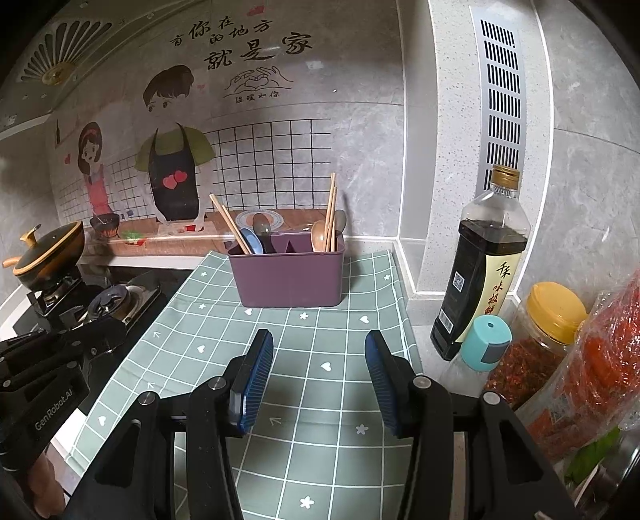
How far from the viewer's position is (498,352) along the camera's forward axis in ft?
0.616

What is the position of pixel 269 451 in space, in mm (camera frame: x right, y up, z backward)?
(-54, -197, -213)

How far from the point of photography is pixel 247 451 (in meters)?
0.212

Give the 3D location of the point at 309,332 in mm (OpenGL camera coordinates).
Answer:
(-14, -94, -374)

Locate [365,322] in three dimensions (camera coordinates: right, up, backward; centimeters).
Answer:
(7.4, -8.1, -38.4)

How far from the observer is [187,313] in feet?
1.342

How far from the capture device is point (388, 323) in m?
0.371

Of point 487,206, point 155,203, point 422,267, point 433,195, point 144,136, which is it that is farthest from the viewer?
point 155,203

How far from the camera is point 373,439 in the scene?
22.0 centimetres

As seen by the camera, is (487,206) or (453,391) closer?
(487,206)

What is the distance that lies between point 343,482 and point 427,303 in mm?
276

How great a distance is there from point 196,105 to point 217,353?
1.682 ft

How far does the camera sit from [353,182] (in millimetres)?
474

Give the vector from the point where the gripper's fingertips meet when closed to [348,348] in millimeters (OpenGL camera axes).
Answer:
(42, -74, -215)

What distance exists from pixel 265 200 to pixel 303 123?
0.186 metres

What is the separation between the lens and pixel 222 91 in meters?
0.387

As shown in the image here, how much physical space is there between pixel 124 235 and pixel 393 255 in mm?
807

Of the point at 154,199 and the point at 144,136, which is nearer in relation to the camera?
the point at 144,136

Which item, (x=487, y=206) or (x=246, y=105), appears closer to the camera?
(x=487, y=206)

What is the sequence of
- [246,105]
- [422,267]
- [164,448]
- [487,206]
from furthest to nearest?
[246,105]
[422,267]
[487,206]
[164,448]

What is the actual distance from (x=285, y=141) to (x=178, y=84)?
316mm

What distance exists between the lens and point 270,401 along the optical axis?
0.271m

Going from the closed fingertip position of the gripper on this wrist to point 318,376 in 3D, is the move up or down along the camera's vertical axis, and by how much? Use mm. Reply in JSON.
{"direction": "down", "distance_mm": 102}

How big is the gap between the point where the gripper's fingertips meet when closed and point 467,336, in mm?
185

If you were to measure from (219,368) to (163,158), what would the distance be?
1.691ft

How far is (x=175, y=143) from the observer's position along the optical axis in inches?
17.94

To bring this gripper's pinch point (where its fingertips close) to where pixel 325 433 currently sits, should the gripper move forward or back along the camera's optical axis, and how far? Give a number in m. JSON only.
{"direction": "forward", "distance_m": 0.104}
